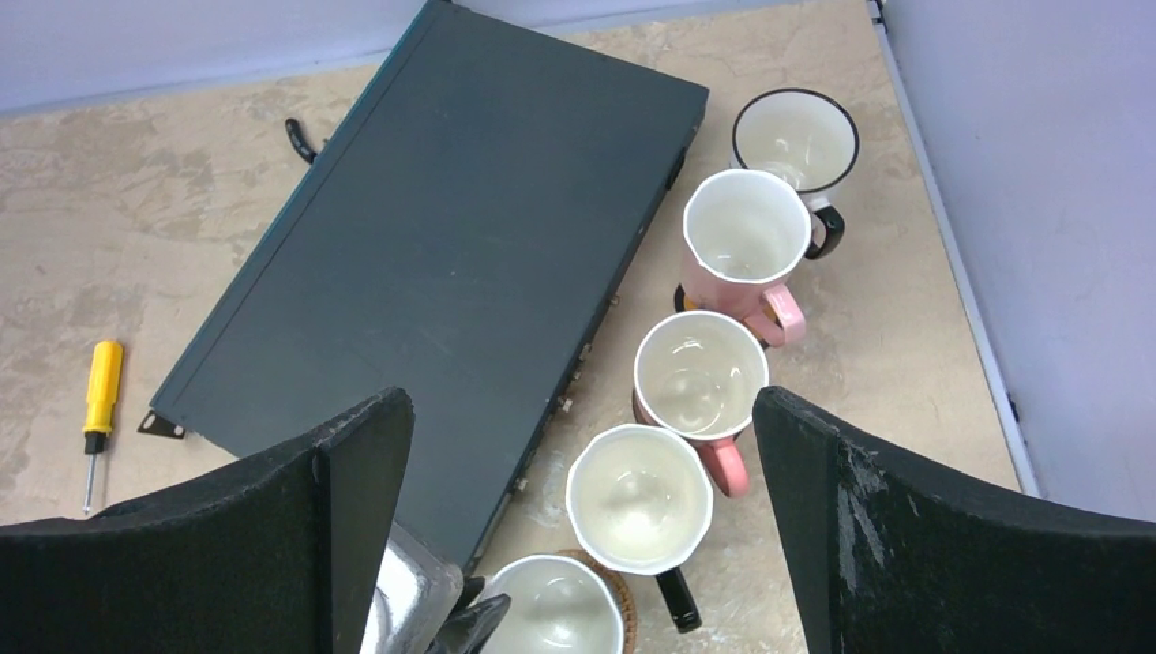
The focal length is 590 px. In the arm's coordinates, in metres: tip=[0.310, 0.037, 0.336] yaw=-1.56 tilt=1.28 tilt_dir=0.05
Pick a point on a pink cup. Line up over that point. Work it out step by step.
Pink cup: at (744, 214)
Spot straight below the gripper: (630, 494)
Error right in the picture ≈ 0.084 m
Error up in the picture ≈ 0.188 m
Picture right, in the arm's axes = (cos(yaw), sin(yaw)) = (cos(-1.56), sin(-1.56)) = (0.011, -1.000)
Picture up, in the arm's axes = (-sin(yaw), cos(yaw)) = (1.000, 0.011)
Move = error right × picture right + error up × picture up = 0.084 × (0.011, -1.000) + 0.188 × (1.000, 0.011) = (0.189, -0.082) m
Target = tip + move = (0.310, 0.037) + (0.189, -0.082) = (0.499, -0.045) m
Distance to move = √(0.189² + (-0.082)²) = 0.206 m
Lined up before moving (within 0.02 m)? 0.206 ≥ 0.02, so no
